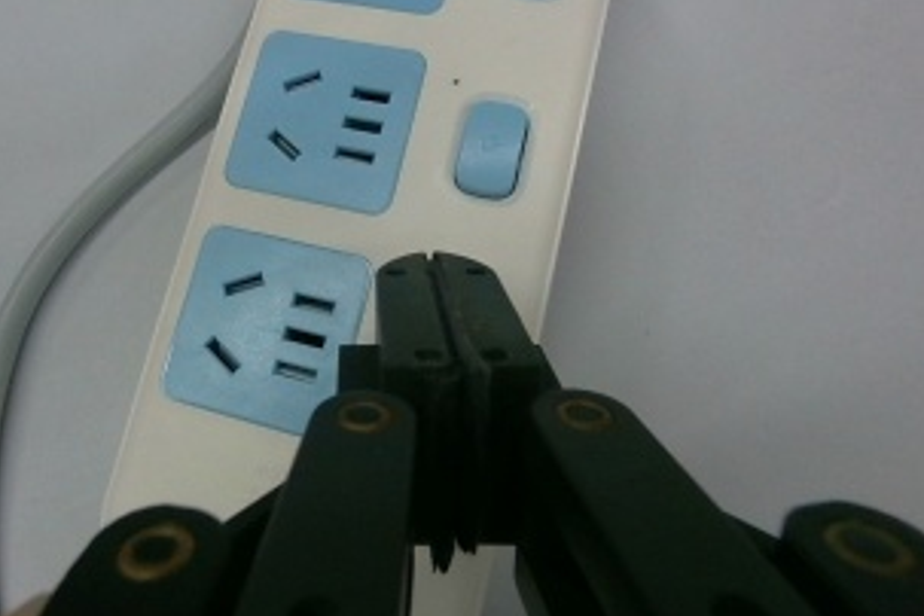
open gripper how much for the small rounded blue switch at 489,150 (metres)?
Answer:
0.011 metres
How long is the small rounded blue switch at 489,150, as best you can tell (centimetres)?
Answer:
1.9 centimetres
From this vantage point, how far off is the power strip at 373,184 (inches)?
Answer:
4.9 inches
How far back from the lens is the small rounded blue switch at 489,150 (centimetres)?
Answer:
12.2 centimetres
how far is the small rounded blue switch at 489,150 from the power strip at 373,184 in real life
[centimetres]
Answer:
2.2 centimetres
